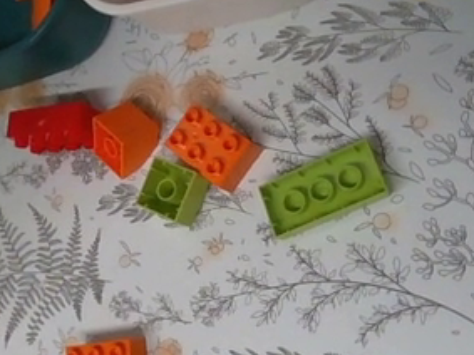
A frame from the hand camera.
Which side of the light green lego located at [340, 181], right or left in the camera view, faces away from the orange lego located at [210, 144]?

right

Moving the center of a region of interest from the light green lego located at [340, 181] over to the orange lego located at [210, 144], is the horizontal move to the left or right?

left

